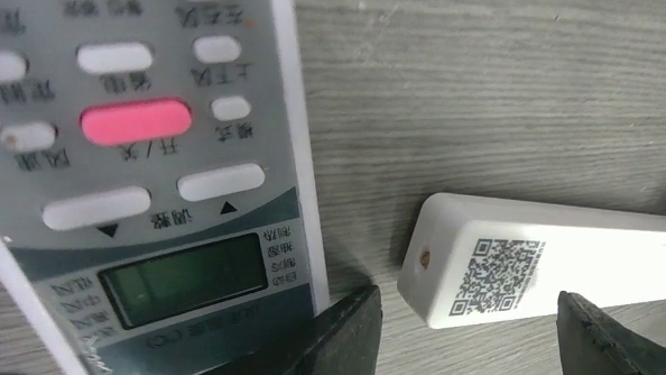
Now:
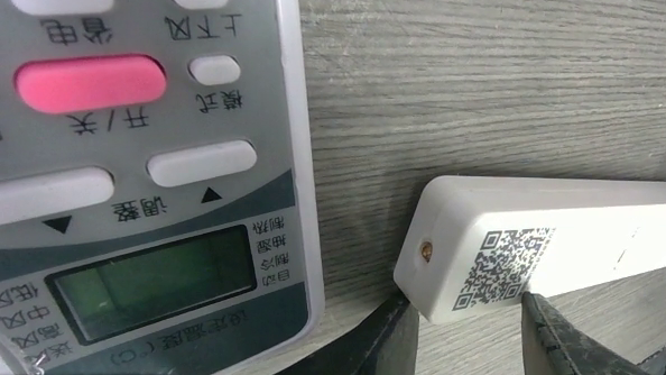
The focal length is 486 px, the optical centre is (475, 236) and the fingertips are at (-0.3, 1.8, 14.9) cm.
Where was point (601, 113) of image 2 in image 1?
[590, 149]
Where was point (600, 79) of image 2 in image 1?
[587, 118]
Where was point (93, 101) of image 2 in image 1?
[136, 134]
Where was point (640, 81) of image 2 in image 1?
[629, 120]
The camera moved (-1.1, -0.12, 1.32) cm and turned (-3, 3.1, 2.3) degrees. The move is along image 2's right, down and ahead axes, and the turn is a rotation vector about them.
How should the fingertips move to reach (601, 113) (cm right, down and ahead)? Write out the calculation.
In image 1: (590, 149)
Lens distortion: small
Corrected for the turn = (590, 149) rotated by (3, -3.1, -2.3) degrees = (560, 120)
Parallax in x = 560 - 601 = -41 px
Pixels from centre = 560 - 475 = 85 px
Depth = (focal length · move right - pixels from centre · move ahead) / parallax = (486 · (-1.1) - 85 · 1.32) / (-41) = (-534.6 - 112.2) / (-41) = -646.8 / (-41) = 15.8 cm
Right of the camera = (x - centre x) · depth / focal length = (601 - 475) · 15.8 / 486 = 4.1 cm
Down from the camera = (y - centre y) · depth / focal length = (113 - 236) · 15.8 / 486 = -4.0 cm
Offset = (right, down, depth) - fingertips = (4.1, -4.0, 15.8) - (-0.3, 1.8, 14.9) = (4.4, -5.8, 0.9) cm
Would the fingertips close on that exact spot? no
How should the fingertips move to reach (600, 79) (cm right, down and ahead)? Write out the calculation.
In image 1: (587, 118)
Lens distortion: small
Corrected for the turn = (587, 118) rotated by (3, -3.1, -2.3) degrees = (556, 88)
Parallax in x = 556 - 600 = -44 px
Pixels from centre = 556 - 475 = 81 px
Depth = (focal length · move right - pixels from centre · move ahead) / parallax = (486 · (-1.1) - 81 · 1.32) / (-44) = (-534.6 - 106.92) / (-44) = -641.52 / (-44) = 14.6 cm
Right of the camera = (x - centre x) · depth / focal length = (600 - 475) · 14.6 / 486 = 3.8 cm
Down from the camera = (y - centre y) · depth / focal length = (79 - 236) · 14.6 / 486 = -4.7 cm
Offset = (right, down, depth) - fingertips = (3.8, -4.7, 14.6) - (-0.3, 1.8, 14.9) = (4.1, -6.5, -0.3) cm
Would the fingertips close on that exact spot? no
